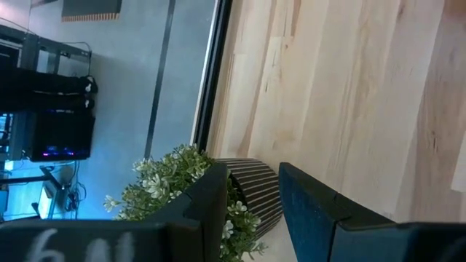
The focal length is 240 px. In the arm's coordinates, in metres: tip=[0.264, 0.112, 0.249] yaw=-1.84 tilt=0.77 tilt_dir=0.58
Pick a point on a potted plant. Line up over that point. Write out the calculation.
Potted plant: pixel (167, 175)
Where the gripper would land: (355, 166)
Error right in the image ≈ -0.141 m
Error up in the image ≈ -0.008 m
Image right, in the arm's axes = (cos(yaw), sin(yaw)) = (cos(-1.84), sin(-1.84)) = (-0.266, -0.964)
Image up, in the arm's axes = (-sin(yaw), cos(yaw)) = (0.964, -0.266)
Move = error right · image right + error up · image up = -0.141 · (-0.266, -0.964) + (-0.008) · (0.964, -0.266) = (0.030, 0.138) m
Target = tip + move = (0.264, 0.112) + (0.030, 0.138) = (0.294, 0.250) m
Length of the move = √(0.030² + 0.138²) = 0.141 m
Lined up to begin with (within 0.02 m)? 0.141 ≥ 0.02, so no
